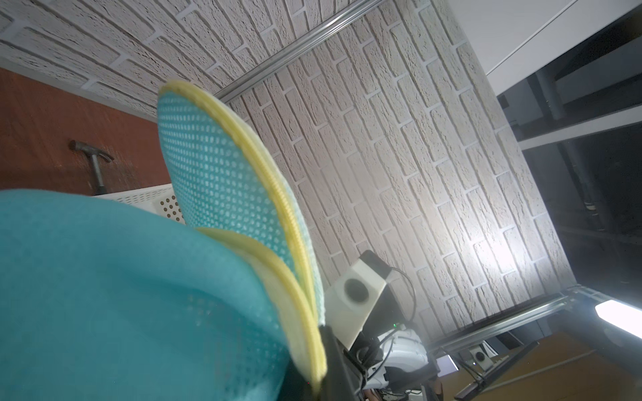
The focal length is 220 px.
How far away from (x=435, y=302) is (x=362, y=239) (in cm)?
30.7

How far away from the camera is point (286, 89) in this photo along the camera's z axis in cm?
74.7

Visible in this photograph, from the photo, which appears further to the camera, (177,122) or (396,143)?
(396,143)

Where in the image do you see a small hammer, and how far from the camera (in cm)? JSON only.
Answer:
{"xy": [95, 163], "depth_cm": 44.5}

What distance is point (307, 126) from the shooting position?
0.749m

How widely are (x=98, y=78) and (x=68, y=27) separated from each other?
110 millimetres

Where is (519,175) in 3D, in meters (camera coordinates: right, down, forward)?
(0.623, -0.089, 0.687)

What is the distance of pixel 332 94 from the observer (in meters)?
0.732

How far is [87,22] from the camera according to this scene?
0.410 metres

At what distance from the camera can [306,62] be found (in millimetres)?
734

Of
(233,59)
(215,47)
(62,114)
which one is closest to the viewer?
(62,114)

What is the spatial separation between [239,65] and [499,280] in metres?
1.025

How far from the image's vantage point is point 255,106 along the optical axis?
0.763 meters

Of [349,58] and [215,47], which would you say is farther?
[349,58]

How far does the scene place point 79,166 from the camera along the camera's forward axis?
0.420 metres

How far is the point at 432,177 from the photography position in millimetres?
715

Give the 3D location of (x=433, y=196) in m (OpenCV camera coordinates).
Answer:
(0.375, -0.030, 0.720)

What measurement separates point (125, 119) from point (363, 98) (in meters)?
0.669
